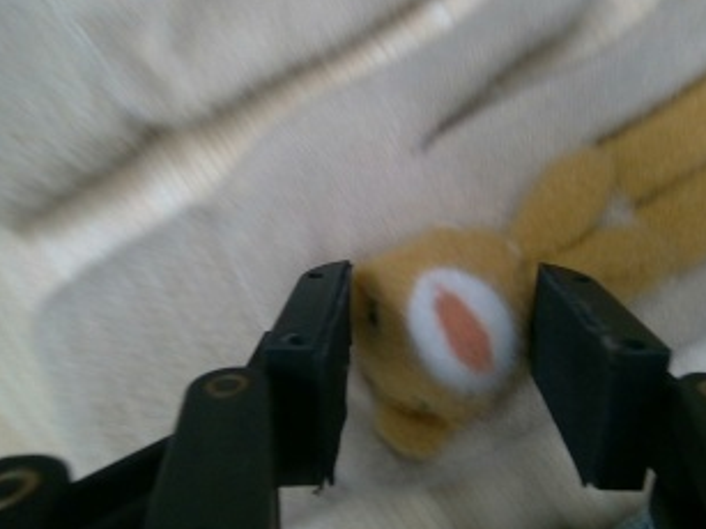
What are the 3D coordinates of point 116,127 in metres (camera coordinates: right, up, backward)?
(-0.059, 0.034, -0.129)

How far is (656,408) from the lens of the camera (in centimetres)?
6.4

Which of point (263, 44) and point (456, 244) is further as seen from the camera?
point (263, 44)

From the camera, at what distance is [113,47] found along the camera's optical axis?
12.5cm

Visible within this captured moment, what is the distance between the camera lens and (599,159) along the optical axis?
0.357 ft

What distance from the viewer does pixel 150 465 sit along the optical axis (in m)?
0.066

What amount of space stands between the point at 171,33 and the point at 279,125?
33 millimetres

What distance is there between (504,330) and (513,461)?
48 millimetres

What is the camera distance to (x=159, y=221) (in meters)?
0.135

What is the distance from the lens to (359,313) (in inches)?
3.57

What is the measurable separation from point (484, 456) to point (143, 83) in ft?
0.404

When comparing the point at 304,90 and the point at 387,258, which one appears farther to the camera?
the point at 304,90

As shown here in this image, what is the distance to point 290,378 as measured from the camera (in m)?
0.070

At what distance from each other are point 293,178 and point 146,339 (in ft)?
0.182

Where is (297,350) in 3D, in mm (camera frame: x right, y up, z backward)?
(-7, -12, -69)

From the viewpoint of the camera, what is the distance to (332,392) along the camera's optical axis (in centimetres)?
7.6

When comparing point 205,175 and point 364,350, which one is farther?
point 205,175

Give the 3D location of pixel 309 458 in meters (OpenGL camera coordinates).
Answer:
(-0.006, -0.028, -0.073)

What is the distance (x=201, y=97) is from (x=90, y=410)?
84 mm

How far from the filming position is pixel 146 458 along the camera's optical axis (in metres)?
0.066

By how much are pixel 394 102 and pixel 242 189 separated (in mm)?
46
